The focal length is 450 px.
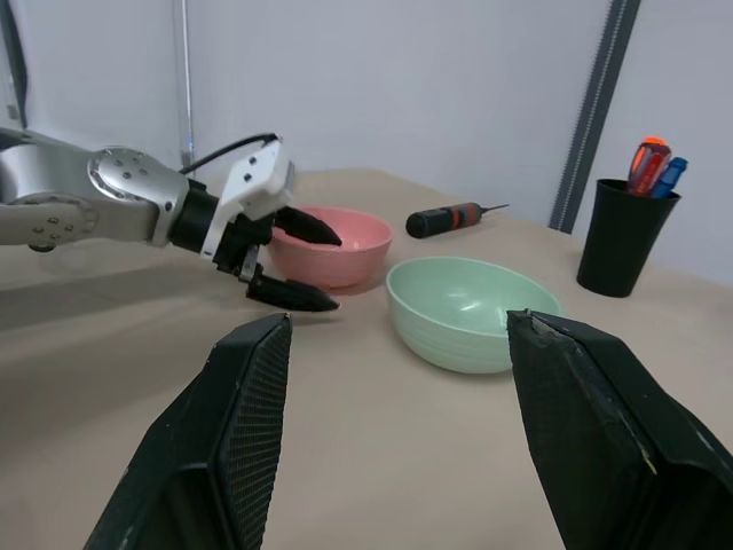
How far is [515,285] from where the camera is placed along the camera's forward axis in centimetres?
36.9

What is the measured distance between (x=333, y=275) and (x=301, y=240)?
0.045 metres

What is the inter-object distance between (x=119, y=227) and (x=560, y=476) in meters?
0.322

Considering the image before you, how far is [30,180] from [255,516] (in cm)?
29.3

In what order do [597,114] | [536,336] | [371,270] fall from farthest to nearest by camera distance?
[597,114] > [371,270] > [536,336]

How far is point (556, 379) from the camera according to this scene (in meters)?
0.075

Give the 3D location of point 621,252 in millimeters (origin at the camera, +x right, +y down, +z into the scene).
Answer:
(266, -23, 457)

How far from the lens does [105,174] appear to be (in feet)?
0.995

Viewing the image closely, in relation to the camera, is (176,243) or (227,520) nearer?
(227,520)

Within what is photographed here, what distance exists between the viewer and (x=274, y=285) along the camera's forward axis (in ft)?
1.143

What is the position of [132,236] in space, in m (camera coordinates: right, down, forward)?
(-0.166, -0.028, 0.326)

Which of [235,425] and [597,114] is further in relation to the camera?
[597,114]

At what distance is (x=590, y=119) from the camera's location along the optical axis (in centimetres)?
81.5

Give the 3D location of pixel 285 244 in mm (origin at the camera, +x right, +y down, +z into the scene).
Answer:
(-64, -26, 384)

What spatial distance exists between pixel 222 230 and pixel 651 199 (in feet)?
1.278

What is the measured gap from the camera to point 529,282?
1.189 feet

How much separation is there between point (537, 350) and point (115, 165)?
0.317 metres

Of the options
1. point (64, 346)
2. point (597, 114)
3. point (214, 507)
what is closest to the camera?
point (214, 507)

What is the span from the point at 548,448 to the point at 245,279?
29.1cm

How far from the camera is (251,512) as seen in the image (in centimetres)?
6.9

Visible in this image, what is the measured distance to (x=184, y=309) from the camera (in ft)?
1.177

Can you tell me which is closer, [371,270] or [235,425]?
[235,425]

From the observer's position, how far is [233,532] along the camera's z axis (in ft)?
0.204
